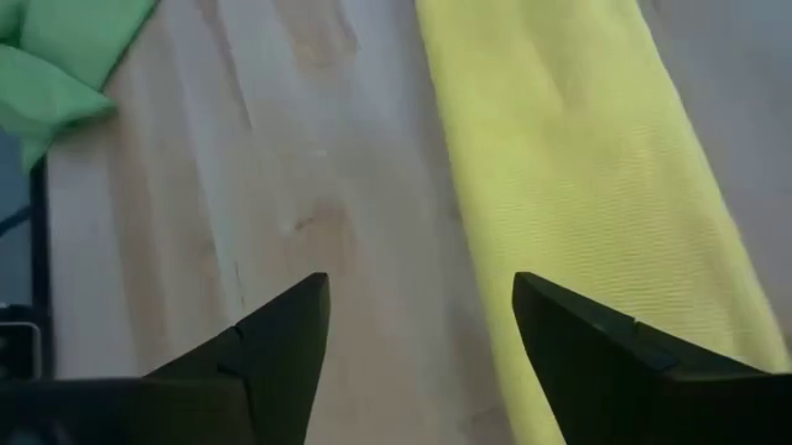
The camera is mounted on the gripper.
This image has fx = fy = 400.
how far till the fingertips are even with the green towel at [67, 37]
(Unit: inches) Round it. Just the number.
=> 10
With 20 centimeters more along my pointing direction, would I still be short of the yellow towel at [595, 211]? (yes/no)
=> No.
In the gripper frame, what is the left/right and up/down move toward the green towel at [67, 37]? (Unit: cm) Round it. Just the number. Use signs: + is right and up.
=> [-28, +8]
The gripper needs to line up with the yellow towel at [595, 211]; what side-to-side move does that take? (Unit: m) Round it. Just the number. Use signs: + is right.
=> +0.08
